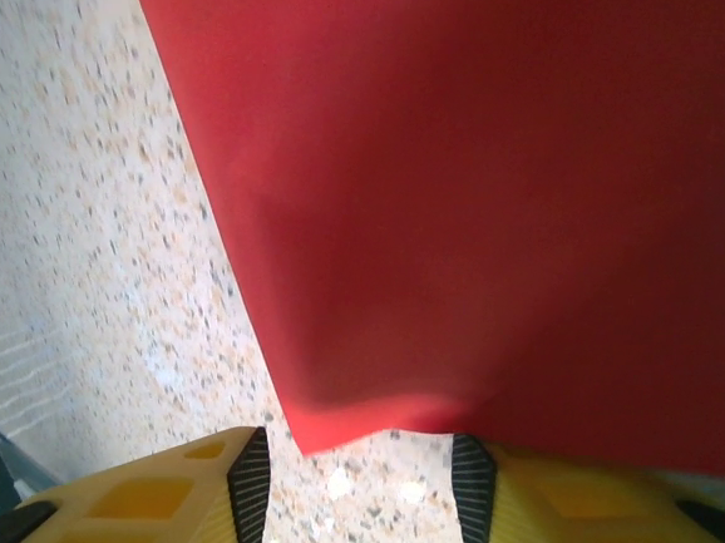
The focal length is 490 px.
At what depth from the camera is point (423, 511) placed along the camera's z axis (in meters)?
0.109

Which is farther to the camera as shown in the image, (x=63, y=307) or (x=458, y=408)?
(x=63, y=307)

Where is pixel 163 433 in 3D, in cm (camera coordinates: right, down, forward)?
(-7.9, 6.4, 19.4)

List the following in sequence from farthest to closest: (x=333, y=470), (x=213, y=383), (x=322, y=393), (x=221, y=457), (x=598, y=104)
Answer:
1. (x=213, y=383)
2. (x=333, y=470)
3. (x=322, y=393)
4. (x=221, y=457)
5. (x=598, y=104)

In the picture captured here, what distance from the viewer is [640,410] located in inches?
2.53

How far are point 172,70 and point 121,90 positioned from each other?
0.031m

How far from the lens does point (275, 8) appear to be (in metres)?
0.072

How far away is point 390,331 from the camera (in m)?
0.083

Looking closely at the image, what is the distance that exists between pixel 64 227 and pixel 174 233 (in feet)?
0.252

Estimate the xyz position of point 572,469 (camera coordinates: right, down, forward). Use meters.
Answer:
(0.031, 0.029, 0.072)

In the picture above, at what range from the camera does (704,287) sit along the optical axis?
0.180ft

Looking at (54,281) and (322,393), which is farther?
(54,281)

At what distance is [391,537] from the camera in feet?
0.395

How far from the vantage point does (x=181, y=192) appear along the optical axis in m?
0.122

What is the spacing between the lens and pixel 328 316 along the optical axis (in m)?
0.091

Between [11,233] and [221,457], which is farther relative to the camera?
[11,233]

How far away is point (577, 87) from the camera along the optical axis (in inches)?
2.16

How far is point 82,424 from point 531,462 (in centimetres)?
27.4

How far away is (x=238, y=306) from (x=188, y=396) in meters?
0.059

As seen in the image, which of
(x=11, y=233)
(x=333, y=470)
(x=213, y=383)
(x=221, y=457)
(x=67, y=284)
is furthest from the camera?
(x=11, y=233)

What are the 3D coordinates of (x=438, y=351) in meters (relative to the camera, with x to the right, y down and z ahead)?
(0.012, 0.013, 0.079)

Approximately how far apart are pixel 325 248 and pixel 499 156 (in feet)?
0.113

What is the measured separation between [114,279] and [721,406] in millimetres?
169
